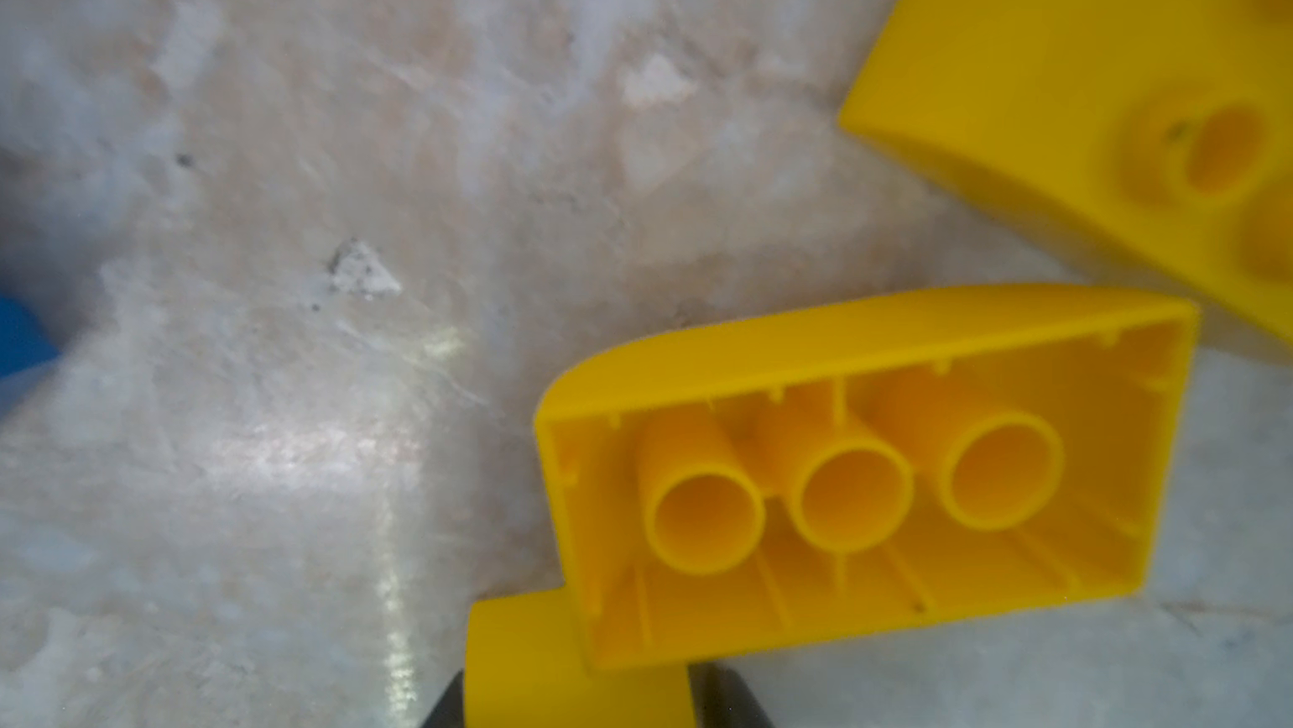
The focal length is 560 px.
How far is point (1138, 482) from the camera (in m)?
0.061
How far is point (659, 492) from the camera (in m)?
0.060
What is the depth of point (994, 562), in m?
0.067
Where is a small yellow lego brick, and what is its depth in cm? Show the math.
Position in the image: (899, 460)
Opposite edges: (552, 515), (1175, 418)
Apparent size = √((1175 - 552)² + (515 - 418)²) = 631 px
Actual size ≈ 6.4 cm
Depth = focal length · actual size / apparent size = 560 · 6.4 / 631 = 5.7 cm
